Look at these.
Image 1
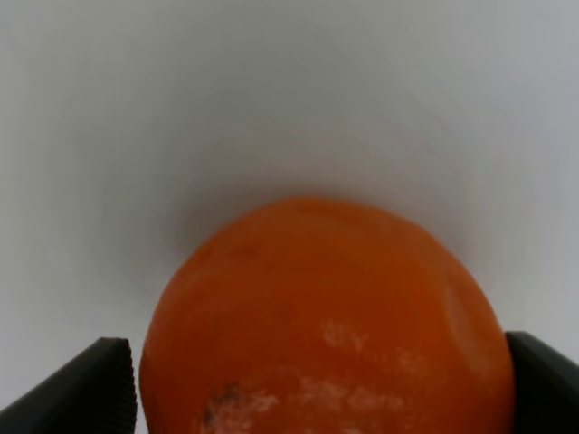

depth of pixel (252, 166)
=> Around 0.125 m.
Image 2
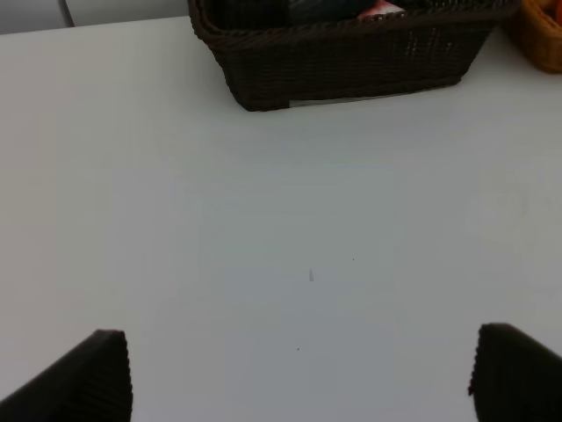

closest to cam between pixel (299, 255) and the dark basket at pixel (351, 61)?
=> Pixel (299, 255) sits closer.
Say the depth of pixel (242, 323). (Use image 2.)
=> Approximately 0.405 m.
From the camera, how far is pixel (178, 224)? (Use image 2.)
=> 0.466 m or so.
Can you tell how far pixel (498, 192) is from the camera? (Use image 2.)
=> Around 0.484 m.
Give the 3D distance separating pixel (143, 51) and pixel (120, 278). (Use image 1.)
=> Close to 0.054 m.
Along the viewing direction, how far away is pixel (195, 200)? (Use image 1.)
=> Roughly 0.129 m from the viewpoint.
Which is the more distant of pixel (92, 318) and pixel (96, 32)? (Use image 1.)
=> That would be pixel (92, 318).
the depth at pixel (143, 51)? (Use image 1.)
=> That's 0.118 m.
